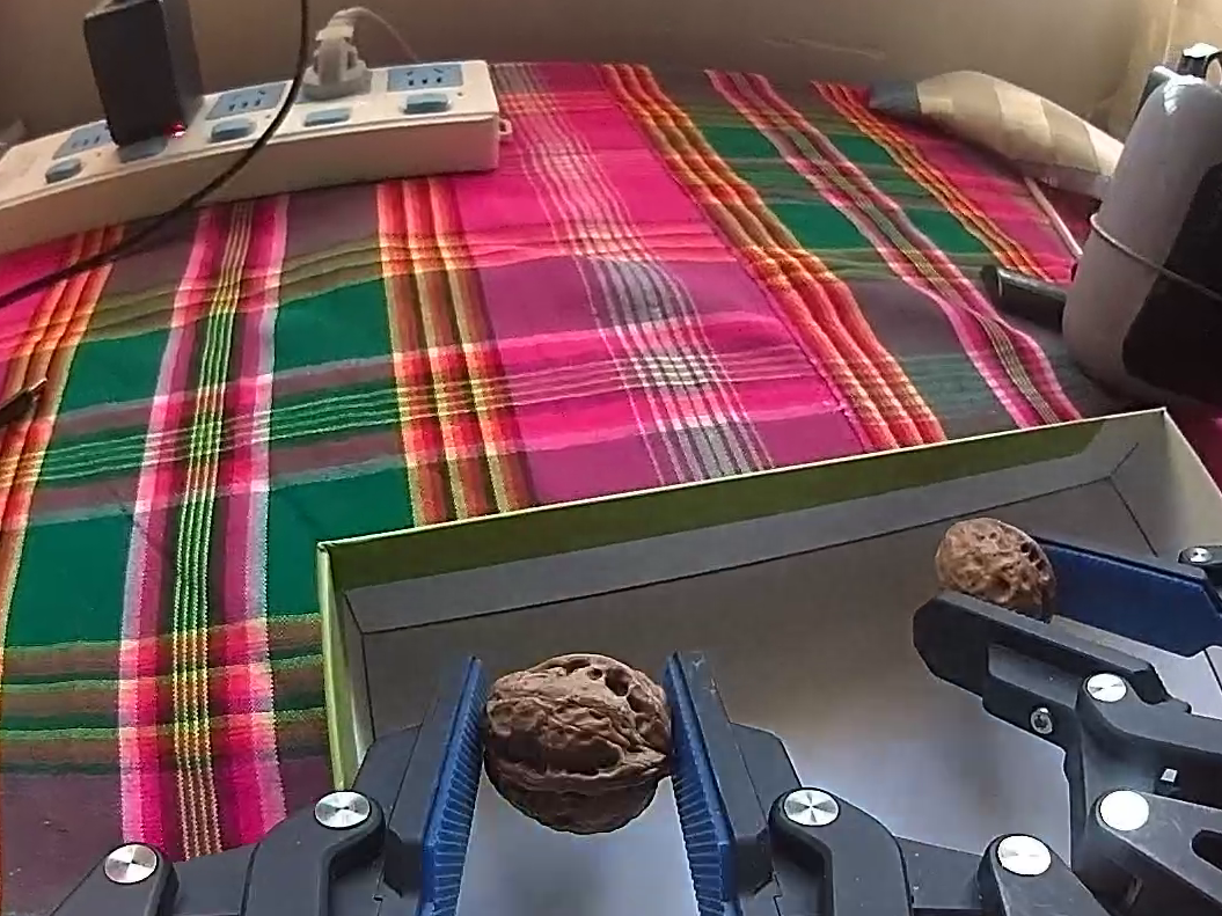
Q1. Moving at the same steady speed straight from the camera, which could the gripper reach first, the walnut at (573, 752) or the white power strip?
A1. the walnut

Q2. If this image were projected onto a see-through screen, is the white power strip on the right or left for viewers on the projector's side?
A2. left

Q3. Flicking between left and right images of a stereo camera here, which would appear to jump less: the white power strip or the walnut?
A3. the white power strip

